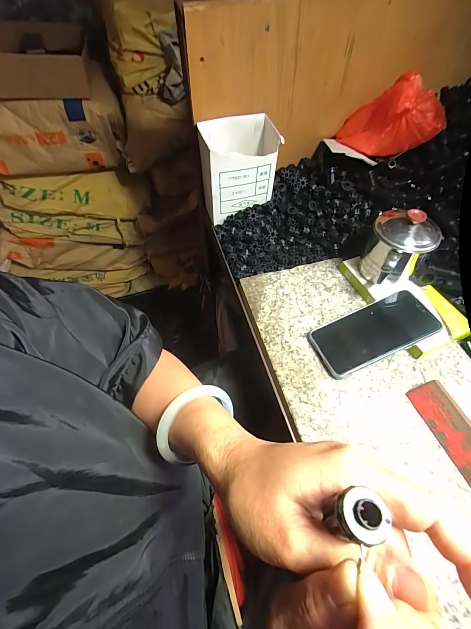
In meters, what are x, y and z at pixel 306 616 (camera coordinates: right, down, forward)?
(0.027, 0.115, 0.107)

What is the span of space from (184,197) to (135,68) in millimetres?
358

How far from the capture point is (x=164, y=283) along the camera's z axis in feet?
4.393

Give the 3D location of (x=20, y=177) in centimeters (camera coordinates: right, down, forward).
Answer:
(-65.6, -41.9, 86.0)

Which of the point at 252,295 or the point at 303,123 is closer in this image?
the point at 252,295

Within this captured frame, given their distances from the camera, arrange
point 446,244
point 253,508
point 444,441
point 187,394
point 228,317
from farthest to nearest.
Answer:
point 228,317 > point 446,244 > point 444,441 > point 187,394 > point 253,508

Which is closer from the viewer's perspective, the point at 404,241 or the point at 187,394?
the point at 187,394

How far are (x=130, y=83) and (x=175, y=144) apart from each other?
0.597ft

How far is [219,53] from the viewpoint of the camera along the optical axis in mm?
383

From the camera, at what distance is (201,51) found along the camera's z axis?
0.375 m

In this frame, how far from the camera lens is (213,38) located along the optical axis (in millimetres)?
365

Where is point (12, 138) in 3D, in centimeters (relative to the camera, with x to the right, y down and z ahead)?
(-58.1, -45.8, 73.3)

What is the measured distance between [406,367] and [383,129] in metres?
0.386

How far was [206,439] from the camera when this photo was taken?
0.617 feet

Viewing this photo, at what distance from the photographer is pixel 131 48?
740mm

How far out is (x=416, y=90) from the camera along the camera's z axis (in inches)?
15.92

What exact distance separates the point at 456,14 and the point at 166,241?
3.188ft

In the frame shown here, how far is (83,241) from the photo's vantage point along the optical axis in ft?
3.596

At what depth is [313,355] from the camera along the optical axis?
378mm

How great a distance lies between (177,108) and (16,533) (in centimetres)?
100.4

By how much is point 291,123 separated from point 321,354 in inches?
16.41

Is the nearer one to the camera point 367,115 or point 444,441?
point 444,441

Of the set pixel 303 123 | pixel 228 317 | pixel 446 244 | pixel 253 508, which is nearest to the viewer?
pixel 253 508
